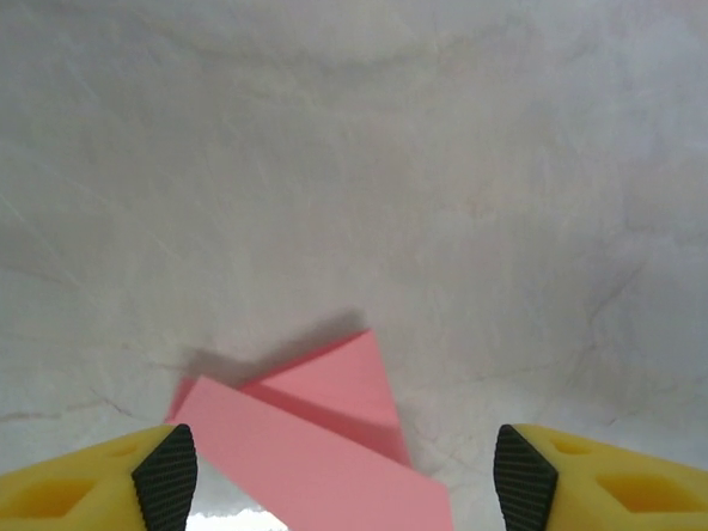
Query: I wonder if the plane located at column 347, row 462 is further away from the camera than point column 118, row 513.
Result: Yep
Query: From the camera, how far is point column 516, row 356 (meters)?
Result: 0.246
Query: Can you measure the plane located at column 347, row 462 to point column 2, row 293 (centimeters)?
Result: 12.3
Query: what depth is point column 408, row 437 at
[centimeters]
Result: 20.8
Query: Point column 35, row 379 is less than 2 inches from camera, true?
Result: Nope
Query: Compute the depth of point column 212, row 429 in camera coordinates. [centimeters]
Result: 15.5
